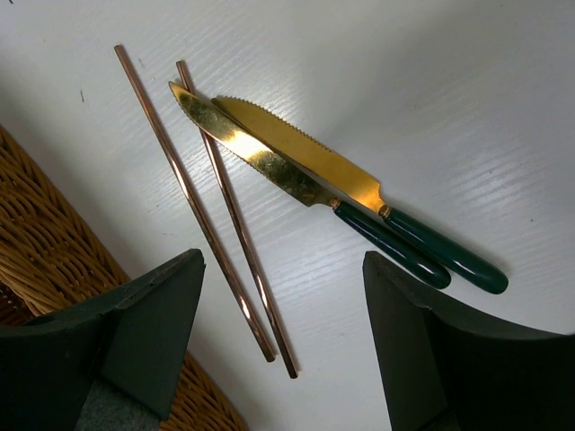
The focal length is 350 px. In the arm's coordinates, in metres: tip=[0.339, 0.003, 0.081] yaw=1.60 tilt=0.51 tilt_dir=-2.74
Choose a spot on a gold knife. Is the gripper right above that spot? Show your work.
Gold knife: at (292, 180)
Going straight down, the gripper lands at: (308, 204)
Gap right in the image ~ -0.009 m
Gap up in the image ~ 0.015 m
Image right, in the arm's axes = (cos(yaw), sin(yaw)) = (cos(1.60), sin(1.60)) = (-0.029, 1.000)
Image up, in the arm's axes = (-sin(yaw), cos(yaw)) = (-1.000, -0.029)
Move = gap right * image right + gap up * image up = -0.009 * (-0.029, 1.000) + 0.015 * (-1.000, -0.029) = (-0.015, -0.009) m
Goal = tip + move = (0.339, 0.003) + (-0.015, -0.009) = (0.324, -0.006) m
Distance to move = sqrt((-0.015)**2 + (-0.009)**2) = 0.017 m
Lined up (within 0.02 m)? 0.017 < 0.02, so yes
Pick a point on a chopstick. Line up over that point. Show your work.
Chopstick: at (238, 291)
Going straight down, the gripper lands at: (308, 204)
Gap right in the image ~ -0.048 m
Gap up in the image ~ -0.069 m
Image right, in the arm's axes = (cos(yaw), sin(yaw)) = (cos(1.60), sin(1.60)) = (-0.029, 1.000)
Image up, in the arm's axes = (-sin(yaw), cos(yaw)) = (-1.000, -0.029)
Move = gap right * image right + gap up * image up = -0.048 * (-0.029, 1.000) + (-0.069) * (-1.000, -0.029) = (0.070, -0.046) m
Goal = tip + move = (0.339, 0.003) + (0.070, -0.046) = (0.409, -0.043) m
Distance to move = sqrt(0.070**2 + (-0.046)**2) = 0.084 m
Lined up already (within 0.02 m)? 0.084 >= 0.02, so no
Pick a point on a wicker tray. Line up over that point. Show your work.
Wicker tray: at (57, 265)
Going straight down, the gripper lands at: (308, 204)
Gap right in the image ~ -0.152 m
Gap up in the image ~ -0.039 m
Image right, in the arm's axes = (cos(yaw), sin(yaw)) = (cos(1.60), sin(1.60)) = (-0.029, 1.000)
Image up, in the arm's axes = (-sin(yaw), cos(yaw)) = (-1.000, -0.029)
Move = gap right * image right + gap up * image up = -0.152 * (-0.029, 1.000) + (-0.039) * (-1.000, -0.029) = (0.043, -0.151) m
Goal = tip + move = (0.339, 0.003) + (0.043, -0.151) = (0.382, -0.148) m
Distance to move = sqrt(0.043**2 + (-0.151)**2) = 0.157 m
Lined up already (within 0.02 m)? 0.157 >= 0.02, so no
